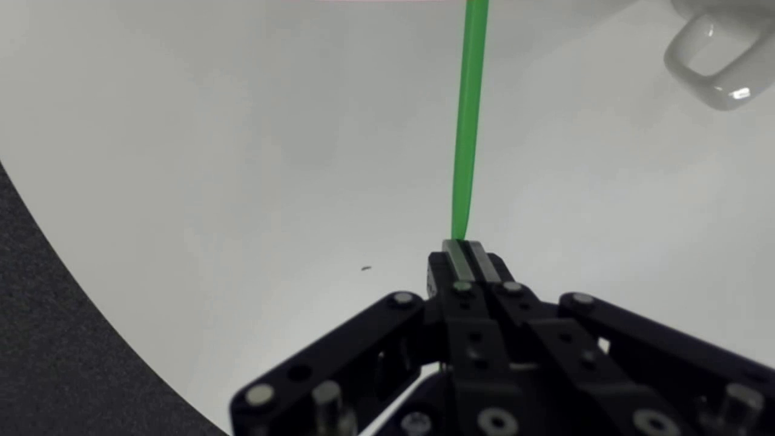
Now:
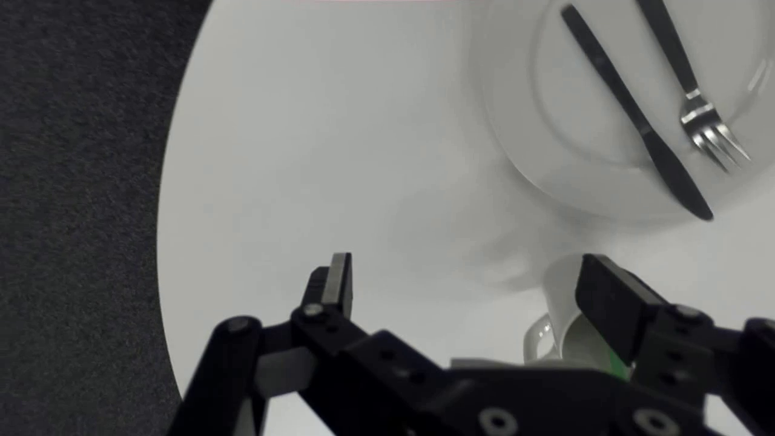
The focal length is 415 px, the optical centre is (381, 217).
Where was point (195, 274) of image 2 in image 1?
[46, 114]
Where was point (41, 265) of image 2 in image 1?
out of view
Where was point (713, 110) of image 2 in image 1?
out of view
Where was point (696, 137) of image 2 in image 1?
out of view
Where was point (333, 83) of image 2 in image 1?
out of view
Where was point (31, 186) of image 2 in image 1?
out of view
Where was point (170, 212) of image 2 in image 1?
out of view
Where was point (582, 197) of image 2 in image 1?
out of view
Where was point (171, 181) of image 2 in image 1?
out of view
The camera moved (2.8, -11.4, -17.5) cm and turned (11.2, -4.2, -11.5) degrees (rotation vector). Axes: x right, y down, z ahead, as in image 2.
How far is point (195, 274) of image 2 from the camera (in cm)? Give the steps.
Same point in image 1: (46, 114)
Lens distortion: small
Corrected for the turn = (46, 114) rotated by (-11.2, 4.2, 11.5) degrees = (122, 144)
Parallax in y = 144 − 274 = -130 px
Pixels from centre = 144 − 217 = -73 px
Depth = (focal length × move down − pixels from centre × move ahead) / parallax = (415 × (-11.4) − (-73) × (-17.5)) / (-130) = (-4731 − 1277.5) / (-130) = -6008.5 / (-130) = 46.2 cm
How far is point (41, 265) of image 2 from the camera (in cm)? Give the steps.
Same point in image 1: out of view, so can't triangulate
Estimated depth ≈ 146.1 cm
